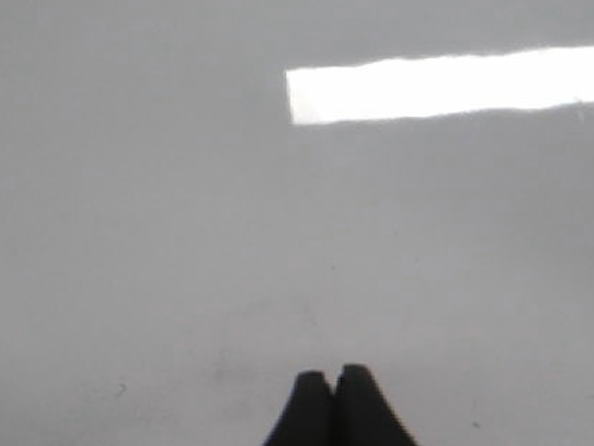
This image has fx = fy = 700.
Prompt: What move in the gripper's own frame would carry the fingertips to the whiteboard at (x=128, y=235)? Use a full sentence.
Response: The gripper should go 81 millimeters to the left, 27 millimeters down and 160 millimeters forward.

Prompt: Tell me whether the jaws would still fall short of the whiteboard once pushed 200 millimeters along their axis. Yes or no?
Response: no

